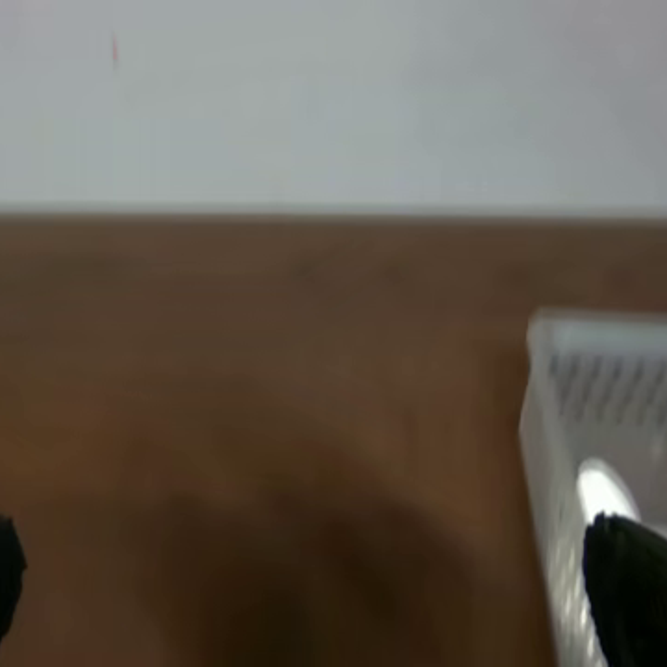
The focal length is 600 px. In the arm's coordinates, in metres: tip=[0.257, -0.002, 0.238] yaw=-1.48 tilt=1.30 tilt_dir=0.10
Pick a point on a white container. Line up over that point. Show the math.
White container: at (658, 406)
Going straight down, the gripper lands: below the picture
Offset right in the picture ≈ 0.239 m
Offset up in the picture ≈ 0.218 m
Picture right, in the arm's axes = (cos(yaw), sin(yaw)) = (cos(-1.48), sin(-1.48)) = (0.091, -0.996)
Picture up, in the arm's axes = (-sin(yaw), cos(yaw)) = (0.996, 0.091)
Move = offset right * picture right + offset up * picture up = 0.239 * (0.091, -0.996) + 0.218 * (0.996, 0.091) = (0.239, -0.218) m
Goal = tip + move = (0.257, -0.002) + (0.239, -0.218) = (0.496, -0.220) m
Length of the move = sqrt(0.239^2 + (-0.218)^2) = 0.323 m
Already lined up (within 0.02 m)? 0.323 >= 0.02, so no
